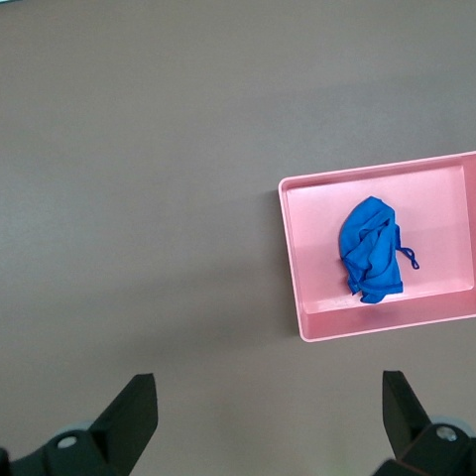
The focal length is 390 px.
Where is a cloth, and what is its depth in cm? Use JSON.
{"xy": [370, 232], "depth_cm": 60.7}
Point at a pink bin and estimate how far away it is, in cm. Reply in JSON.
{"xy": [447, 200], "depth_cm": 63.8}
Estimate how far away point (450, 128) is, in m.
0.619
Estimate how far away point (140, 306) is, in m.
0.645
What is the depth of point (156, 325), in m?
0.650
